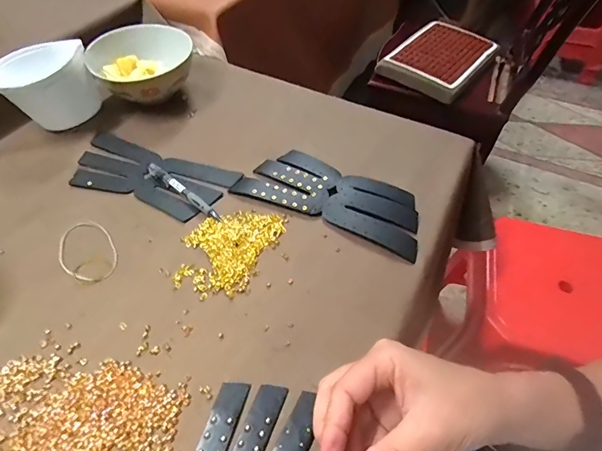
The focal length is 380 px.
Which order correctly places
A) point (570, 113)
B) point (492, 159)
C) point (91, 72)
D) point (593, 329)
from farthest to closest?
point (570, 113) → point (492, 159) → point (593, 329) → point (91, 72)

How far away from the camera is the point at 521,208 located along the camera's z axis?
53.87 inches

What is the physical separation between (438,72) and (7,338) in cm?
115.3

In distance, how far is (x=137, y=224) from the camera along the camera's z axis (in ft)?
1.436

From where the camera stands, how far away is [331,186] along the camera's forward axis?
46.5cm

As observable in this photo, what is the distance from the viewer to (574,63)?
179.0 centimetres

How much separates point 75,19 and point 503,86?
1115 millimetres

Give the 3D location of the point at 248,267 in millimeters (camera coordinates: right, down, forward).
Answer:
(-56, 45, 404)

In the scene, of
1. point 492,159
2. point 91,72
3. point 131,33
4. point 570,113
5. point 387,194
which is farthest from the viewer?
point 570,113

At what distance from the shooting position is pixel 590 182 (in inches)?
56.40

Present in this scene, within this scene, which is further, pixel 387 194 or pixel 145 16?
pixel 145 16

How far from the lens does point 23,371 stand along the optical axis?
1.099 ft

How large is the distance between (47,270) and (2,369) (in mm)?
103

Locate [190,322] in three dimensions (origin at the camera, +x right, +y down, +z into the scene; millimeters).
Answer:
(-107, 94, 367)

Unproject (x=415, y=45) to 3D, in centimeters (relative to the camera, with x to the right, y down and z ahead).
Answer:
(34.1, -53.3, 112.4)

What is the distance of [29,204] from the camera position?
451mm

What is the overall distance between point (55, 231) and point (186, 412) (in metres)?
0.262

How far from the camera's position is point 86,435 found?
305 mm

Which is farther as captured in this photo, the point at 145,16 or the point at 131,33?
the point at 145,16

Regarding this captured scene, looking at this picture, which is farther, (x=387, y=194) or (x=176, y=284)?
(x=387, y=194)

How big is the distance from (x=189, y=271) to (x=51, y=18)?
549 millimetres

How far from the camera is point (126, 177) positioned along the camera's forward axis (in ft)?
1.589

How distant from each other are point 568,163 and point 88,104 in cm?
164.9
